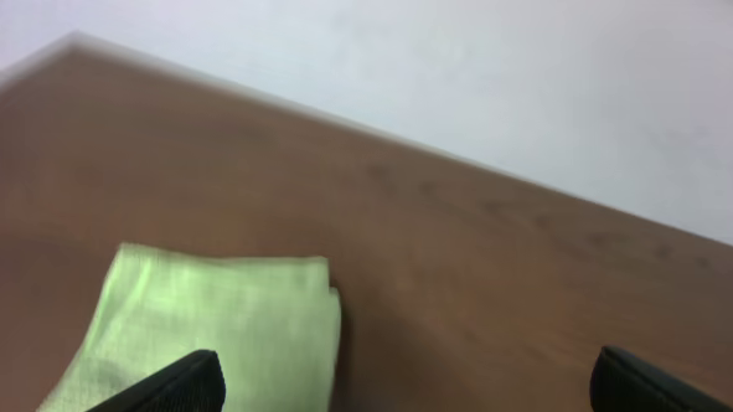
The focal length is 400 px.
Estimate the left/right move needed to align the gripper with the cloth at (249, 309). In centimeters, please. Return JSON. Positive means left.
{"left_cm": 12}
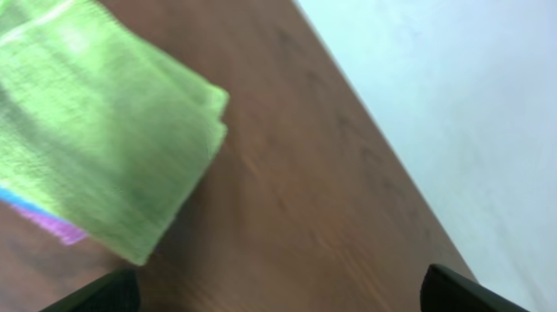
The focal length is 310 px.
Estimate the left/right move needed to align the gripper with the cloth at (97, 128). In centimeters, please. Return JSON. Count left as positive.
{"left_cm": 12}
